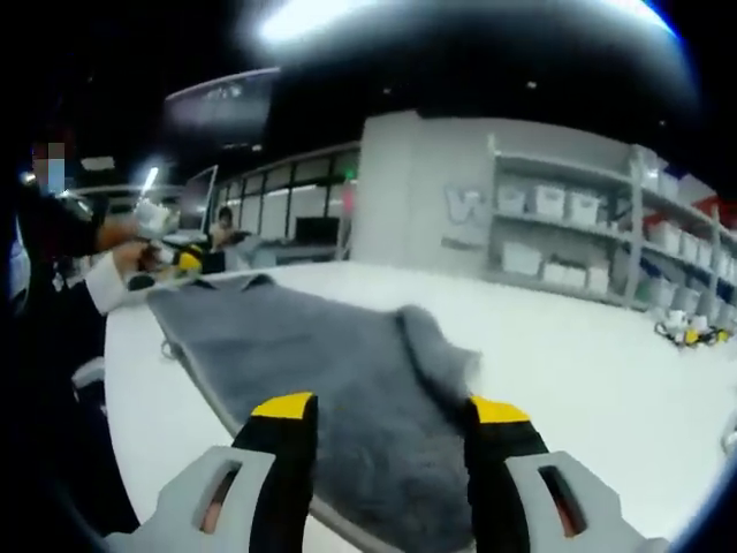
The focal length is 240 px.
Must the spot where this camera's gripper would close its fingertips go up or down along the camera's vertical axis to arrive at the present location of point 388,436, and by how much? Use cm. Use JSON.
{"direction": "down", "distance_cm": 5.3}

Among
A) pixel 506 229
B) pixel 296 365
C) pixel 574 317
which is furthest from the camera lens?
pixel 506 229

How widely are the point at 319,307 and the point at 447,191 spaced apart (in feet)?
8.53

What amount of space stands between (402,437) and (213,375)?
18.6cm

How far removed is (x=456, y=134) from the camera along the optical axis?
8.064 feet

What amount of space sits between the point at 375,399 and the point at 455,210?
2736 millimetres

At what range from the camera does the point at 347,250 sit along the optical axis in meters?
3.00

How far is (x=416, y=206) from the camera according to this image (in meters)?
2.79

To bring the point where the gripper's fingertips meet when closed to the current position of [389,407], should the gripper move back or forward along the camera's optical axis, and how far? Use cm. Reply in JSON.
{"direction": "forward", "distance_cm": 6.3}

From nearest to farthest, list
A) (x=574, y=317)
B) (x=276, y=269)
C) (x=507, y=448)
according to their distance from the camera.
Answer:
(x=507, y=448), (x=574, y=317), (x=276, y=269)

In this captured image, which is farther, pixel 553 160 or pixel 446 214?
pixel 446 214

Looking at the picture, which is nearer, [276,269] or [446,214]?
[276,269]

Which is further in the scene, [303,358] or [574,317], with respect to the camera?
[574,317]

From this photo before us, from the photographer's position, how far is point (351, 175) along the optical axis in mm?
3668

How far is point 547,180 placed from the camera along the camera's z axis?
204.0 centimetres

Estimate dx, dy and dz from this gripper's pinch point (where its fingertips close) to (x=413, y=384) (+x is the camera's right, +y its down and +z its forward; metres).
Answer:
(0.019, 0.041, 0.101)

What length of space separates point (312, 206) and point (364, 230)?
165.5 centimetres

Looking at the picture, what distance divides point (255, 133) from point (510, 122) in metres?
2.87

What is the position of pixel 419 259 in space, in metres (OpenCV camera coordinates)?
(0.432, -0.324, 2.869)

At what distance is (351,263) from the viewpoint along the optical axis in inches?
50.88

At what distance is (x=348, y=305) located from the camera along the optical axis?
1.558 feet

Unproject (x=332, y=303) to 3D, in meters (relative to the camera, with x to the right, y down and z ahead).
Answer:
(-0.103, 0.033, 0.488)

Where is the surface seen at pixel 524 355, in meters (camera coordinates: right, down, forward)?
(0.205, 0.099, 0.304)

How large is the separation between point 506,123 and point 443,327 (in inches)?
118.21

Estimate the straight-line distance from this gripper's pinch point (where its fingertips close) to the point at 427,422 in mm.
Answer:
73

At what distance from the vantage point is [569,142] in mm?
1837

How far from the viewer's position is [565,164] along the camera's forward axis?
4.890ft
